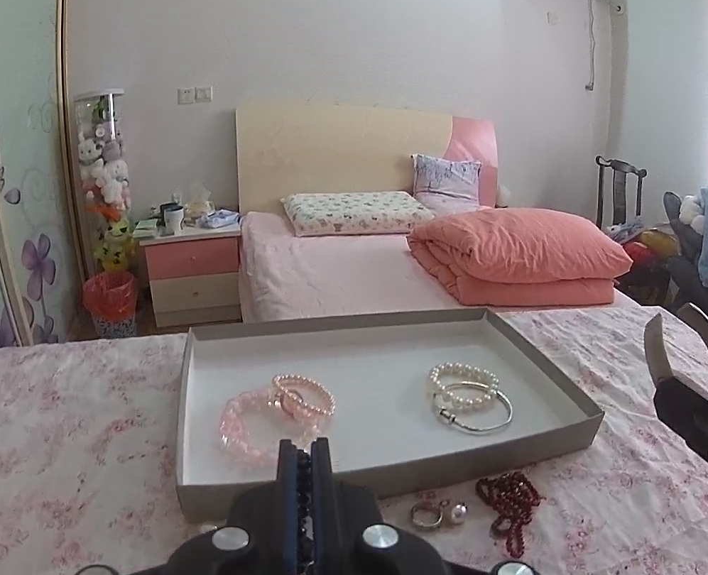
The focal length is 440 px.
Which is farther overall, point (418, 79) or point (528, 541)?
point (418, 79)

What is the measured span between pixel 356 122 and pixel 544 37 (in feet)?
4.930

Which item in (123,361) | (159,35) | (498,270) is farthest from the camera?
(159,35)

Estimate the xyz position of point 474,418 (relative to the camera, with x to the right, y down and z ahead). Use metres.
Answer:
(0.102, 0.106, 0.344)

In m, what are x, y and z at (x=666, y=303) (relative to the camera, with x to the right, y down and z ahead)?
(1.844, 0.020, 2.085)

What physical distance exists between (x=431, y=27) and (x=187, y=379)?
97.31 inches

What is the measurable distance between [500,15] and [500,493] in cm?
281.3

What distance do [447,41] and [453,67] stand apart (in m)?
0.159

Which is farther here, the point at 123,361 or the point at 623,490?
the point at 123,361

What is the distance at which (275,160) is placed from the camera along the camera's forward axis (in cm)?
210.6

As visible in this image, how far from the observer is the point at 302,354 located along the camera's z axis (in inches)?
16.48

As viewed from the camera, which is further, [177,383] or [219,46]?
[219,46]

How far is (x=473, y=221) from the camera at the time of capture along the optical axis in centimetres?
143.5

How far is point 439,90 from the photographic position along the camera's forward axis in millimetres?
2297

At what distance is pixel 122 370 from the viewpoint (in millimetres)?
379

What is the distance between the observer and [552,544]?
22.4 cm

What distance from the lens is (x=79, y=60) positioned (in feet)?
5.462

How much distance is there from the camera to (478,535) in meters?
0.234

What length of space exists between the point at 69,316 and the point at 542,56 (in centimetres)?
314.8

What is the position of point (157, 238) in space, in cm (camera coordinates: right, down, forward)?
(-86.4, -23.9, 179.9)

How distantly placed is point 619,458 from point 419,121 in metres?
2.235

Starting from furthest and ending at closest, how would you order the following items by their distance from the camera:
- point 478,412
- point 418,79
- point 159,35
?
point 418,79 → point 159,35 → point 478,412

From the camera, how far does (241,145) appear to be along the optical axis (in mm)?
2034
